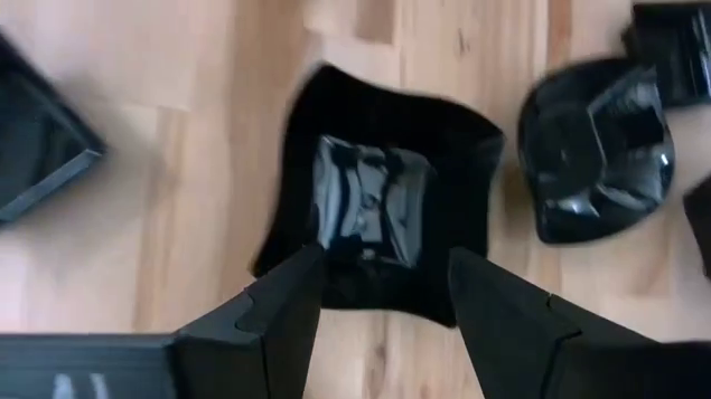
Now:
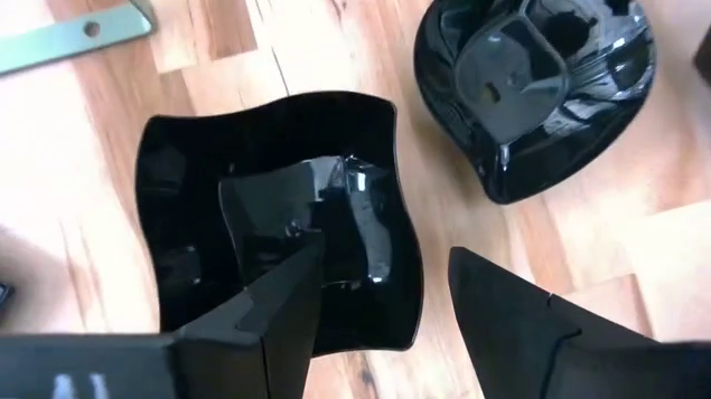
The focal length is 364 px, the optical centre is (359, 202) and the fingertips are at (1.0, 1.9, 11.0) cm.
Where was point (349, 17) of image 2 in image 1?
[469, 58]
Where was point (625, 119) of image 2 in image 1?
[634, 218]
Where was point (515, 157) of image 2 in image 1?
[556, 211]
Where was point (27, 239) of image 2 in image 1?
[128, 116]
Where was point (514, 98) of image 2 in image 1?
[569, 167]
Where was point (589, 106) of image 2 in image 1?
[614, 196]
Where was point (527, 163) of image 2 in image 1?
[563, 220]
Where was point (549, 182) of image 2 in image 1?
[577, 239]
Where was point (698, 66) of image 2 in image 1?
[684, 205]
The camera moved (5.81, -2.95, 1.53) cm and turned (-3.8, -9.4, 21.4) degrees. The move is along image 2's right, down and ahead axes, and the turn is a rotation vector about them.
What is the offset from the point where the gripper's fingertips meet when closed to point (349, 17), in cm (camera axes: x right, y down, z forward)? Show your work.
In image 1: (469, 58)
Lens distortion: small
Without the rotation = (469, 58) rotated by (3.8, 9.4, -21.4) degrees = (469, -24)
Disparity in x = 469 - 349 = 120 px
Pixels from centre = 469 - 359 = 110 px
Depth = (focal length * move right - pixels from centre * move ahead) / disparity = (364 * 5.81 - 110 * 1.53) / 120 = (2114.84 - 168.3) / 120 = 1946.54 / 120 = 16.2 cm
Right of the camera = (x - centre x) * depth / focal length = (349 - 359) * 16.2 / 364 = -0.4 cm
Down from the camera = (y - centre y) * depth / focal length = (17 - 202) * 16.2 / 364 = -8.2 cm
Offset = (right, down, depth) - fingertips = (-0.4, -8.2, 16.2) - (1.0, 1.9, 11.0) = (-1.4, -10.1, 5.2) cm
Is that point where the fingertips would close? no
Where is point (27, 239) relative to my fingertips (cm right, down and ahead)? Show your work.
In image 1: (128, 116)
Lens distortion: small
Without the rotation = (128, 116) rotated by (3.8, 9.4, -21.4) degrees = (184, 173)
Disparity in x = 184 - 27 = 157 px
Pixels from centre = 184 - 359 = -175 px
Depth = (focal length * move right - pixels from centre * move ahead) / disparity = (364 * 5.81 - (-175) * 1.53) / 157 = (2114.84 - (-267.75)) / 157 = 2382.59 / 157 = 15.2 cm
Right of the camera: about -14.1 cm
Down from the camera: about 1.6 cm
Offset = (right, down, depth) - fingertips = (-14.1, 1.6, 15.2) - (1.0, 1.9, 11.0) = (-15.1, -0.3, 4.2) cm
Is that point where the fingertips would close? no
